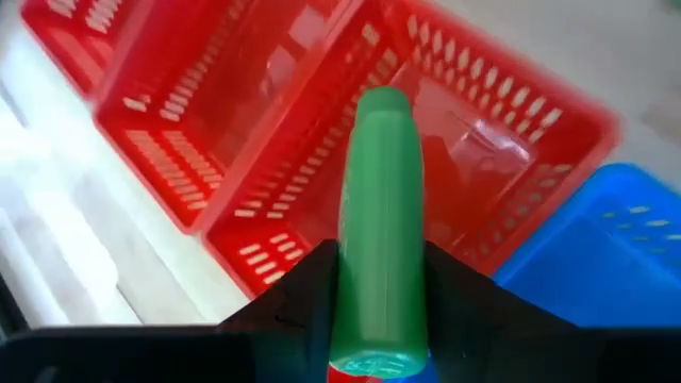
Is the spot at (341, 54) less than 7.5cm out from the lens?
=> Nope
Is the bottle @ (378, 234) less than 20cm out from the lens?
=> Yep
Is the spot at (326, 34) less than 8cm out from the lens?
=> Nope
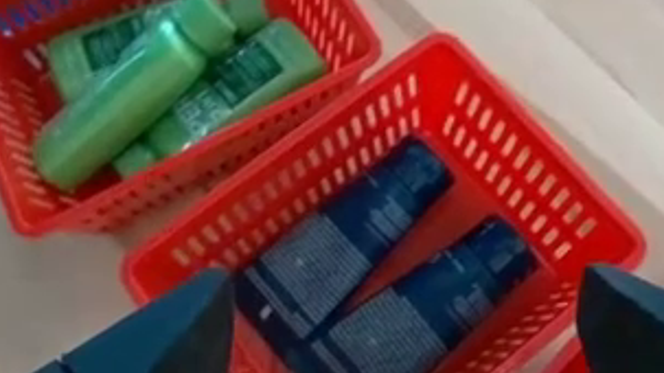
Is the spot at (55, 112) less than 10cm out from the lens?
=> Nope
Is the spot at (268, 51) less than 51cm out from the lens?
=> Yep
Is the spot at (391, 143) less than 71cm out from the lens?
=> Yep
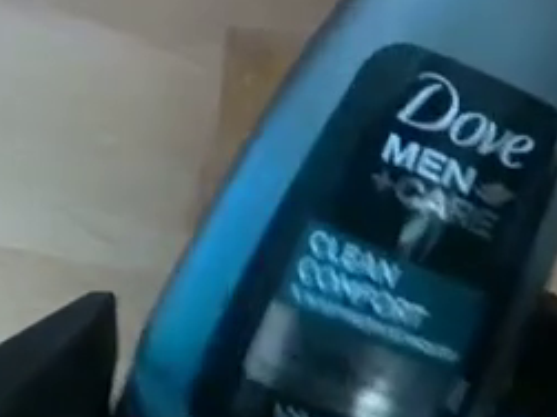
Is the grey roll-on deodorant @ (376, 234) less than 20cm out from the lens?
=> Yep
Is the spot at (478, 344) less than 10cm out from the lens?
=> Yep
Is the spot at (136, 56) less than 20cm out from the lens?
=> Yep
